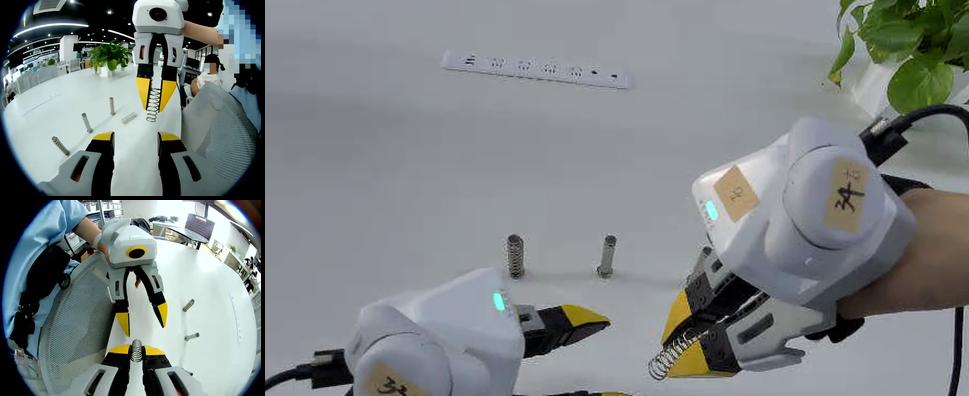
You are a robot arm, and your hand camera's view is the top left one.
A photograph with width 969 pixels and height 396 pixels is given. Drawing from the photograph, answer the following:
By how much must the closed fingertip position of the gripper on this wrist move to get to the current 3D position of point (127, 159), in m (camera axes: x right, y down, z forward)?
(-0.016, 0.069, 0.020)

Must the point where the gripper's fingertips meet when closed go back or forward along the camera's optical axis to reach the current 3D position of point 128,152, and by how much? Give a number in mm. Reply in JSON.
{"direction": "forward", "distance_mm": 38}

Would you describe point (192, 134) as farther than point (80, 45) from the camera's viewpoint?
No

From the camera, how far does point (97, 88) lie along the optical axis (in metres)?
0.44

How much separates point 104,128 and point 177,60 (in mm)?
224

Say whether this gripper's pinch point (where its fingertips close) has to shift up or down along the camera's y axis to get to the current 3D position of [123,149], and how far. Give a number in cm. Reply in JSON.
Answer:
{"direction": "down", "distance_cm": 5.8}

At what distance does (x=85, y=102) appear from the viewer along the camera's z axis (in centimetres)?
31.2

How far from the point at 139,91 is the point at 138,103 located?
21.3 centimetres

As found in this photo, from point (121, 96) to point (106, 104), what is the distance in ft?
0.30

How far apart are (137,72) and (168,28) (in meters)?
0.09

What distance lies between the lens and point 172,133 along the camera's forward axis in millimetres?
204

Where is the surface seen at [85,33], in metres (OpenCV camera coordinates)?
(-2.982, -3.835, 3.697)

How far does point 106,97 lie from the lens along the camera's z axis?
1.176 ft

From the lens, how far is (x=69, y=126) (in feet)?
0.62

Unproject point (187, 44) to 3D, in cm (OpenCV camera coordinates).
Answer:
(369.2, -354.6, 440.8)

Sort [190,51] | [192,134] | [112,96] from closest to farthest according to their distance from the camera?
[192,134], [112,96], [190,51]

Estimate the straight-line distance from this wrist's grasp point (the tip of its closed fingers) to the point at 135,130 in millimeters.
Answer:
102

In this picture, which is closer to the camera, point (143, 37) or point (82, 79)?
point (143, 37)

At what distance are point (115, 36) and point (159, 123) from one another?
645.9cm

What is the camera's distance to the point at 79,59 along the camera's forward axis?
2.42m

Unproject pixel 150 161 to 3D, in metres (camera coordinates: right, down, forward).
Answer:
(0.033, 0.132, 0.134)

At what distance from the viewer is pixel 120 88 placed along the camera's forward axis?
1.499ft

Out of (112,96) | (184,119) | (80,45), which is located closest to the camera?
(184,119)

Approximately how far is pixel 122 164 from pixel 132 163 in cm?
1.9

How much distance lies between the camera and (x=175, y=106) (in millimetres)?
326

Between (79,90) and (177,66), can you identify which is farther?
(79,90)

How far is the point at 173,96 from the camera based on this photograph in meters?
0.42
